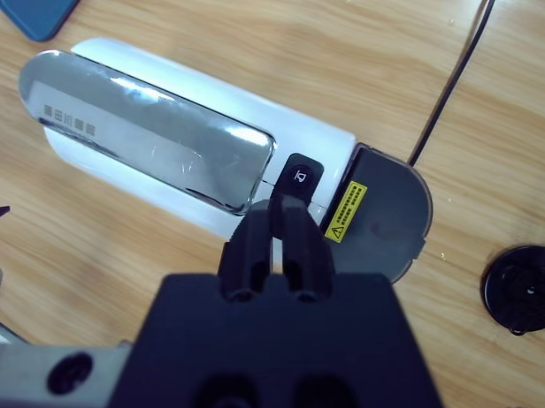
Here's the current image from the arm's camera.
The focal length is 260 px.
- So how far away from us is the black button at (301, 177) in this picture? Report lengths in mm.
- 140 mm or so.
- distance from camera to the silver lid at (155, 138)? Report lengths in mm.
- Maybe 154 mm.
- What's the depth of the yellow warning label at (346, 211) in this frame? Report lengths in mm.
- The yellow warning label at (346, 211) sits about 189 mm away.
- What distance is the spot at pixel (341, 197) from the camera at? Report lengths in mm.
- About 190 mm.
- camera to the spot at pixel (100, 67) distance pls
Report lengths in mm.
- Roughly 163 mm from the viewpoint.
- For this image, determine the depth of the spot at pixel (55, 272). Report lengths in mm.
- Close to 430 mm.
